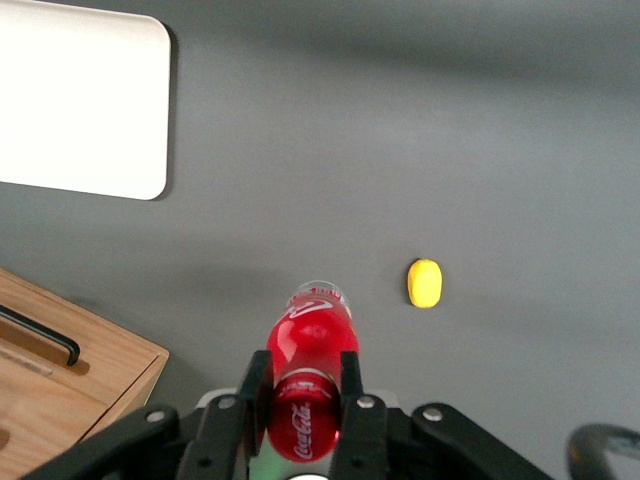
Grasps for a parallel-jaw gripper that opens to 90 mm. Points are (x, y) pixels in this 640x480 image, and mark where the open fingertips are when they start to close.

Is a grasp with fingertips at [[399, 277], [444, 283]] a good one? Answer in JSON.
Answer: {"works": true}

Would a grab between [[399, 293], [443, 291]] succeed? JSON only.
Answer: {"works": true}

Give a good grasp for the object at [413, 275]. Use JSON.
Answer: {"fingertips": [[400, 279], [443, 280]]}

